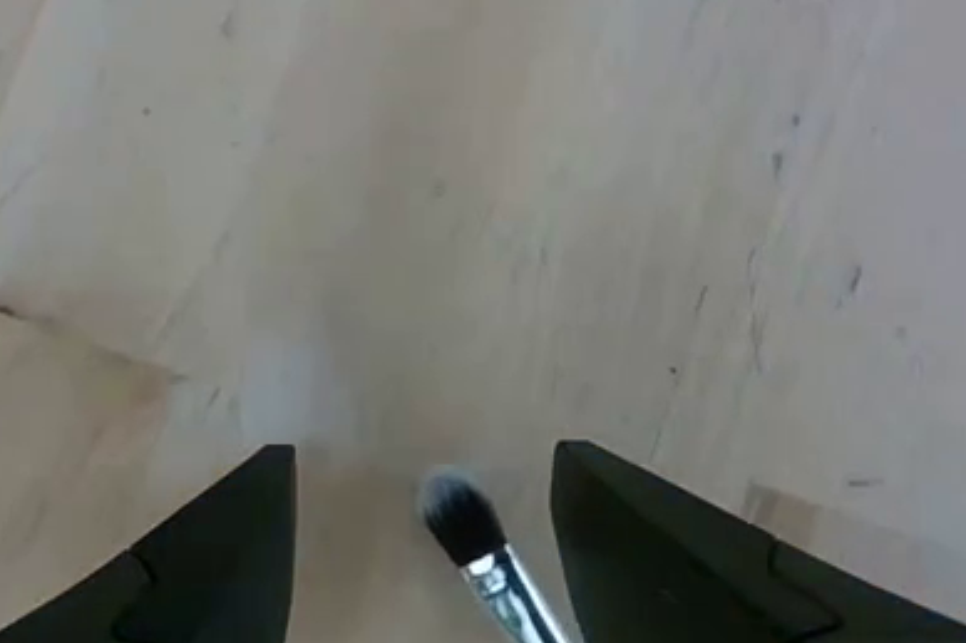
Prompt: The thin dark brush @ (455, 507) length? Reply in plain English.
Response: 1.4 centimetres.

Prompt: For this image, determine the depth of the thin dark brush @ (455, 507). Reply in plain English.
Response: About 12.1 centimetres from the camera.

